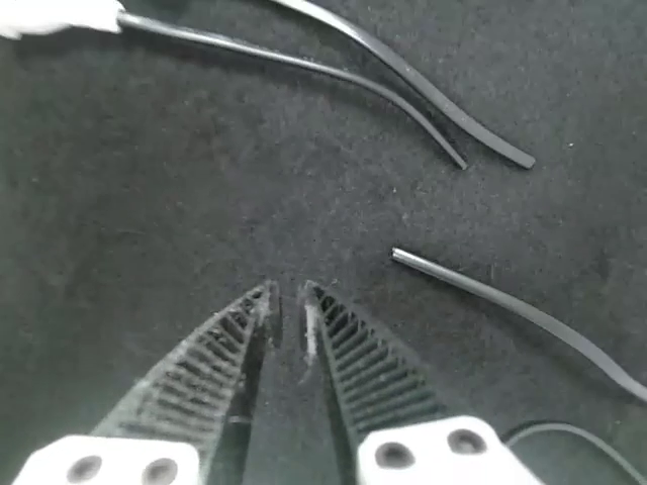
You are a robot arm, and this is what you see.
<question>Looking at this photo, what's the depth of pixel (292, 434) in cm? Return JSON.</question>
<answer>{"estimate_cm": 16.4}</answer>
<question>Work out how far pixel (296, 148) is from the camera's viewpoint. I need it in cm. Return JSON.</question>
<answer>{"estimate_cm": 15.4}</answer>
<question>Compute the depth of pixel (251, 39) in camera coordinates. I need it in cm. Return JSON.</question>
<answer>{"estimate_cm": 15.0}</answer>
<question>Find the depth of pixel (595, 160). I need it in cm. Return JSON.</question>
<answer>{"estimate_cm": 16.0}</answer>
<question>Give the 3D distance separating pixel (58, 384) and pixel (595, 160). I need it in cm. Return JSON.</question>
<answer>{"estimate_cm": 20.4}</answer>
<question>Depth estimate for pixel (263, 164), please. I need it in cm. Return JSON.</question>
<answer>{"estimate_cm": 15.4}</answer>
